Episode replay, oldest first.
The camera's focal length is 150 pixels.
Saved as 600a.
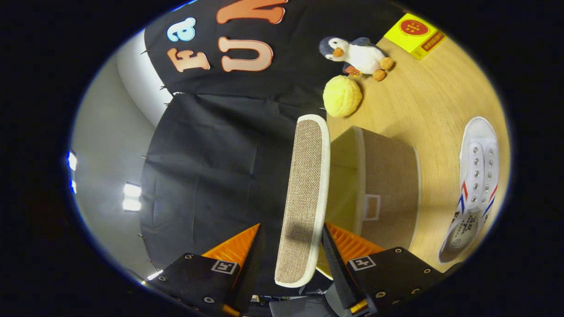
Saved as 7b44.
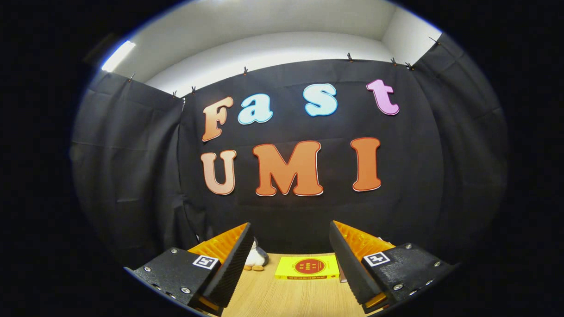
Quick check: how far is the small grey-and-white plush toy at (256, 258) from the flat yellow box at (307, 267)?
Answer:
227 mm.
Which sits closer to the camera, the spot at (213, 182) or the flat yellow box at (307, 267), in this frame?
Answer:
The flat yellow box at (307, 267).
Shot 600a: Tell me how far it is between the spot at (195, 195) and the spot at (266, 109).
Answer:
879 mm.
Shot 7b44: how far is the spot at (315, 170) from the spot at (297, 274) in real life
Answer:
567 mm.
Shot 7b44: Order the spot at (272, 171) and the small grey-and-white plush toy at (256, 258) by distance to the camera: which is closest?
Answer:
The small grey-and-white plush toy at (256, 258).
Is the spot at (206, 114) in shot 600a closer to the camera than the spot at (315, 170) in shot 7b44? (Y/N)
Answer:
N.
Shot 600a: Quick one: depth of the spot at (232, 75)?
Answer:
840 mm.
